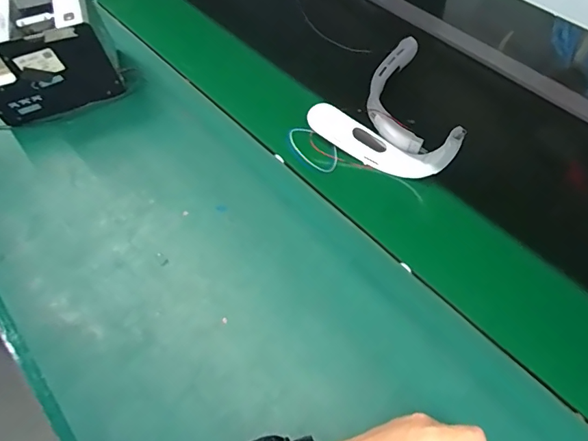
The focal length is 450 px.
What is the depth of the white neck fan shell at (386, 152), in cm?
63.9
